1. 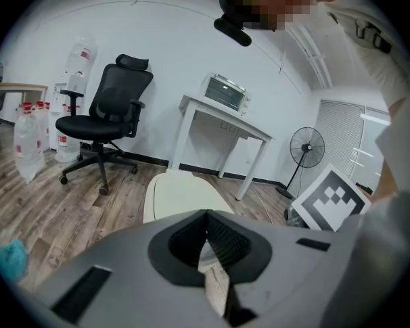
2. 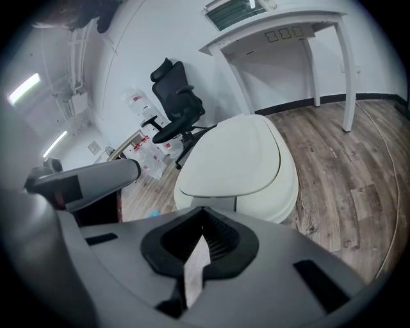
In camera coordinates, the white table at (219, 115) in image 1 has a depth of 0.619 meters.
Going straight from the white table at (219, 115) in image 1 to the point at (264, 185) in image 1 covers 1.780 meters.
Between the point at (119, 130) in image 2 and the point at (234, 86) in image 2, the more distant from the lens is the point at (119, 130) in image 2.
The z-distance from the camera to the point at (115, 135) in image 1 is 0.439 meters.
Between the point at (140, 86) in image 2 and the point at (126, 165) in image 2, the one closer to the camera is the point at (126, 165) in image 2.
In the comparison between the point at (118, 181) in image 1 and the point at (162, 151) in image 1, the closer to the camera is the point at (118, 181) in image 1.
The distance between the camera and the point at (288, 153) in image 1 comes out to 1.888 meters.
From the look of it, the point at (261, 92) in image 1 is 1.173 meters from the camera.
